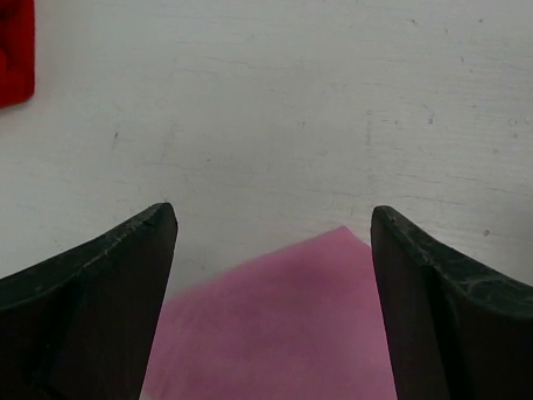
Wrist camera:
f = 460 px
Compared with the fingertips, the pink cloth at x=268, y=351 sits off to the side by 0.3 cm left.
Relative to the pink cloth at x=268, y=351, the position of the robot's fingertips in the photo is higher.
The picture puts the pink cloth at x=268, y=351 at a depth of 20.4 cm.
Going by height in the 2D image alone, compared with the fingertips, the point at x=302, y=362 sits lower.
